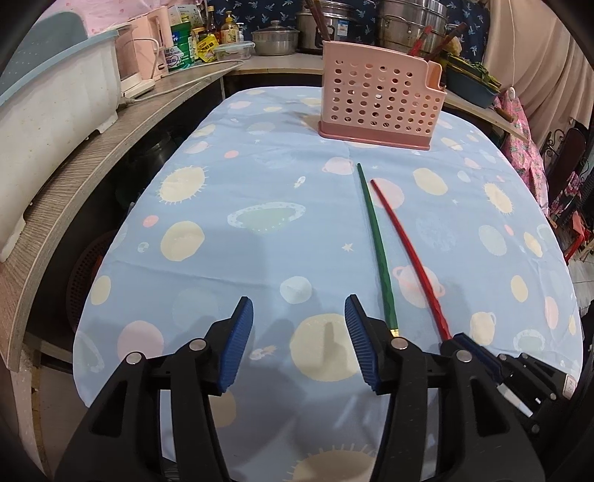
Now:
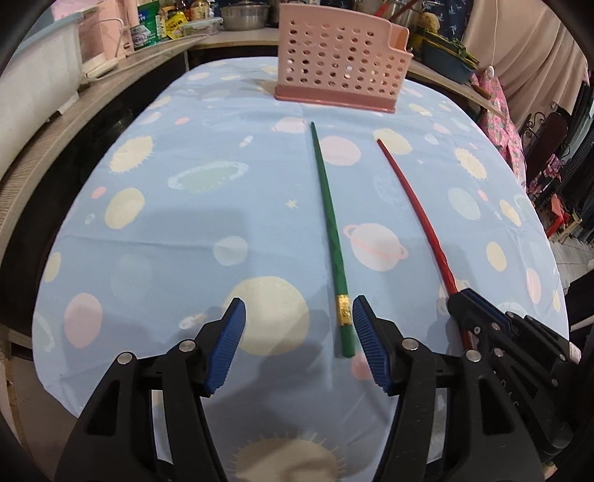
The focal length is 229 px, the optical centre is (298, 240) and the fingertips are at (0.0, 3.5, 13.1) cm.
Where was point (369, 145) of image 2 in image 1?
[410, 187]
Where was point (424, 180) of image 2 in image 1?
[459, 219]
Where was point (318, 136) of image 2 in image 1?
[365, 178]
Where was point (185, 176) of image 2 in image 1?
[244, 214]
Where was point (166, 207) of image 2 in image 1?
[228, 244]
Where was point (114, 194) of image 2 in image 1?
[169, 225]
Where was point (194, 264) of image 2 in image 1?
[261, 301]
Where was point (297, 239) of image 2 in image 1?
[354, 280]
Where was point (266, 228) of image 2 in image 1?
[326, 269]
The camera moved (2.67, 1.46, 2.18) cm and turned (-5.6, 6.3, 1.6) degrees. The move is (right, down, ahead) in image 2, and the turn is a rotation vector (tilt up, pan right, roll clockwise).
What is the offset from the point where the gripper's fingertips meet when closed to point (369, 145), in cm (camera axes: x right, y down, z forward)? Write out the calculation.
Same point in image 1: (410, 187)
Lens distortion: too large to triangulate
Depth ≈ 23.5 cm
Right of the camera ≈ 8.1 cm
Down from the camera ≈ -10.8 cm
Offset = (right, down, depth) - fingertips = (8.1, -10.8, 23.5) - (0.0, 3.5, 13.1) = (8.1, -14.3, 10.4) cm
Between the fingers? no
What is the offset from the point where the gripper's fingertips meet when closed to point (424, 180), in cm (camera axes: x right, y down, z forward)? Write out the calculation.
Same point in image 1: (459, 219)
Lens distortion: too large to triangulate
Depth ≈ 21.7 cm
Right of the camera ≈ 13.9 cm
Down from the camera ≈ -6.6 cm
Offset = (right, down, depth) - fingertips = (13.9, -6.6, 21.7) - (0.0, 3.5, 13.1) = (13.9, -10.1, 8.6) cm
Between the fingers? no
